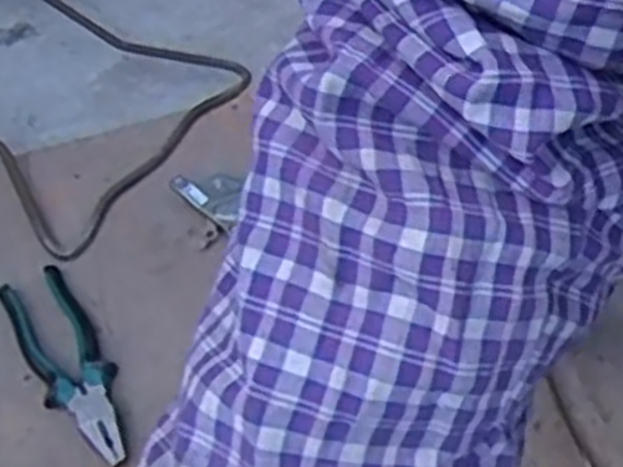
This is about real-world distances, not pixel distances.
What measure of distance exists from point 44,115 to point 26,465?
37.8 centimetres

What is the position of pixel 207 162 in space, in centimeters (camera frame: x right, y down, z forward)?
(-9.8, -6.9, 90.8)

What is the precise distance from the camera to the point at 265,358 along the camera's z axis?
27.0 centimetres

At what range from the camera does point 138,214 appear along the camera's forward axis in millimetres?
893

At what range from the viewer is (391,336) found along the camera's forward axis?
0.873ft

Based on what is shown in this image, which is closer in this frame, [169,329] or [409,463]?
[409,463]

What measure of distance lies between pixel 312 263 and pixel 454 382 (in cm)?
5.4

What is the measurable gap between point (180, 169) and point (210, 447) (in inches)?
25.32

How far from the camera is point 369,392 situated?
10.48 inches

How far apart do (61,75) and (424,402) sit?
2.799ft

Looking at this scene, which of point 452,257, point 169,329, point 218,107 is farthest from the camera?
point 218,107

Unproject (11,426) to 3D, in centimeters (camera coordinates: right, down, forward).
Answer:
(-23.6, 15.3, 80.5)

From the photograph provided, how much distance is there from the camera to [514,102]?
23.7 centimetres

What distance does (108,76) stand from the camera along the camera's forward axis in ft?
3.391

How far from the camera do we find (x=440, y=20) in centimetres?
24.0

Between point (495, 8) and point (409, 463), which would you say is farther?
point (409, 463)

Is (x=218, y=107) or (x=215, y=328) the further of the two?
(x=218, y=107)

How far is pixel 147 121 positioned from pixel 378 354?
2.454ft

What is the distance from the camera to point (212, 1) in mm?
1070

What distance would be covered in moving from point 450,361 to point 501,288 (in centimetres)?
2.6

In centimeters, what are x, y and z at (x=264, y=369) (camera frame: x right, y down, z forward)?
(-1.2, 3.8, 27.0)

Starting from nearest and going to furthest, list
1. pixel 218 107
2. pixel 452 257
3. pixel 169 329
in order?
pixel 452 257, pixel 169 329, pixel 218 107

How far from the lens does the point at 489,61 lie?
23.3cm
